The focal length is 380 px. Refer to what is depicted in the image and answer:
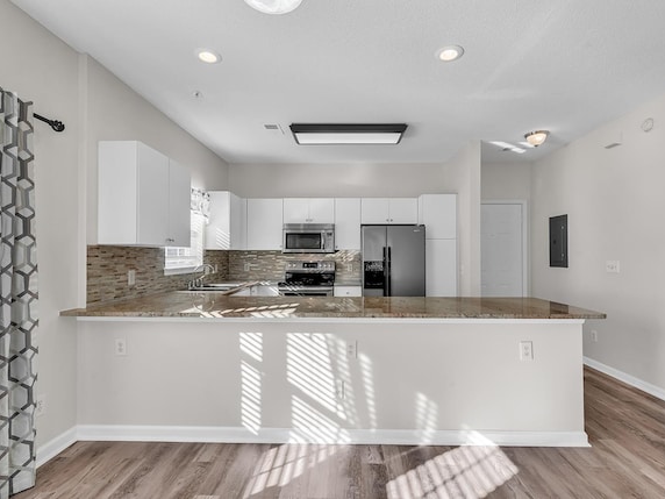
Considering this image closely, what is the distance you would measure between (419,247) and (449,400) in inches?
96.7

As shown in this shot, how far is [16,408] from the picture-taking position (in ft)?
6.35

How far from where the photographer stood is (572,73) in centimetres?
279

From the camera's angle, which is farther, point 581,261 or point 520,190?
point 520,190

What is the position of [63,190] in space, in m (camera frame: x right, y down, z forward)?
(-1.68, -0.37, 2.37)

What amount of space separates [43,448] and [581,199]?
5264mm

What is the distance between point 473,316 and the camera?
237cm

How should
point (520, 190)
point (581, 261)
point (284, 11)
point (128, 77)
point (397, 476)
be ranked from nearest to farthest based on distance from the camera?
1. point (284, 11)
2. point (397, 476)
3. point (128, 77)
4. point (581, 261)
5. point (520, 190)

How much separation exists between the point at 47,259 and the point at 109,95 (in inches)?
50.4

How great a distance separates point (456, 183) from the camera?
4954 millimetres

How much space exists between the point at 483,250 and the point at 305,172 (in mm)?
2790

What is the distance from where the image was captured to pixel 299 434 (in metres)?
2.52

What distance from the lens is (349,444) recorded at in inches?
98.0

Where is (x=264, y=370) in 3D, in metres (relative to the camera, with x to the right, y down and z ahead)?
(-0.45, 0.80, 2.53)

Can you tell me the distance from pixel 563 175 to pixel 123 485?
5.20 meters

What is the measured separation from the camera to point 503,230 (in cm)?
549

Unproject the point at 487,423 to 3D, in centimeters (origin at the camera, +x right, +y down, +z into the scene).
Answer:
(101, 113, 251)

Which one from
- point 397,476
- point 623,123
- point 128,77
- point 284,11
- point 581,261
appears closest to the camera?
point 284,11

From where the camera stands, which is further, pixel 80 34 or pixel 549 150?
pixel 549 150

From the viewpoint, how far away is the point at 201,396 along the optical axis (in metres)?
2.53

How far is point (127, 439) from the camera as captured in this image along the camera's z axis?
98.8 inches

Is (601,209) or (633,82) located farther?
(601,209)

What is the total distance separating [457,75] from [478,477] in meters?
2.61
